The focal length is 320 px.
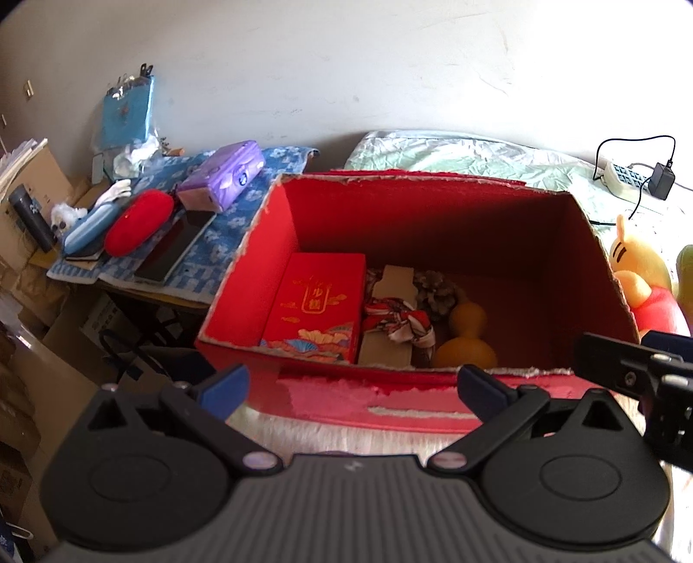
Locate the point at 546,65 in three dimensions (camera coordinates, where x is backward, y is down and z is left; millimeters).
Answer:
(-428, -428, -363)

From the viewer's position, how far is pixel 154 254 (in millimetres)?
448

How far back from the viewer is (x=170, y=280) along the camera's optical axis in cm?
42.3

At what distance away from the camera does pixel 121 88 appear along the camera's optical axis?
1.942 ft

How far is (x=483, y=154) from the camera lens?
561mm

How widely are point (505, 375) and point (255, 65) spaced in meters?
0.76

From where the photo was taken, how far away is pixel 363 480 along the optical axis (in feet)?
0.17

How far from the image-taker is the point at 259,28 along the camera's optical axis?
1.641 ft

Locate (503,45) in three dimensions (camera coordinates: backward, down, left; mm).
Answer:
(-429, -457, -274)

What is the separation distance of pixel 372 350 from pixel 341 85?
22.69 inches

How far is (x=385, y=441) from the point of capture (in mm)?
257

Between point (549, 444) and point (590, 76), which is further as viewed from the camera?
point (590, 76)

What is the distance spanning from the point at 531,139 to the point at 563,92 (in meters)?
0.14

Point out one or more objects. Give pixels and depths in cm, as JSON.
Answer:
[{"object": "pine cone", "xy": [438, 292], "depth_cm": 30.7}, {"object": "yellow-orange gourd", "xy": [466, 340], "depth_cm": 25.9}, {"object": "tan card", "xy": [396, 283], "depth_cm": 31.5}, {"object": "red gift box", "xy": [318, 308], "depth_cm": 29.9}]

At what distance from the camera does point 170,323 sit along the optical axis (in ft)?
3.29

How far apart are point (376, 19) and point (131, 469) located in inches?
27.22

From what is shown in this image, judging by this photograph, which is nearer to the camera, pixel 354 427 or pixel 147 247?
pixel 354 427

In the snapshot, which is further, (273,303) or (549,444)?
(273,303)
